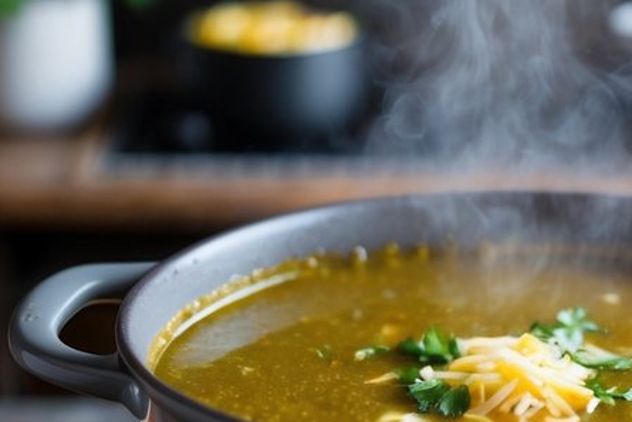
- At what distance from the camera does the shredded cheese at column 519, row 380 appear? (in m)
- Around 0.85 meters.
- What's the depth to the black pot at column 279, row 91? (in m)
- Around 1.59 meters.
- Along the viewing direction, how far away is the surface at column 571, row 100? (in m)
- Around 1.80 meters.
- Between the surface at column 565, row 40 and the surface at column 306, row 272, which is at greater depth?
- The surface at column 565, row 40.
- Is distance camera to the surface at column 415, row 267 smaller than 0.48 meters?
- No.
